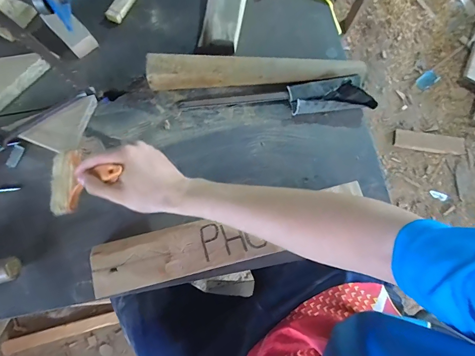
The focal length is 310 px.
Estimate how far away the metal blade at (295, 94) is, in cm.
51.9
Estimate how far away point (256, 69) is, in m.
0.497
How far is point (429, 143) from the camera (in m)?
1.341
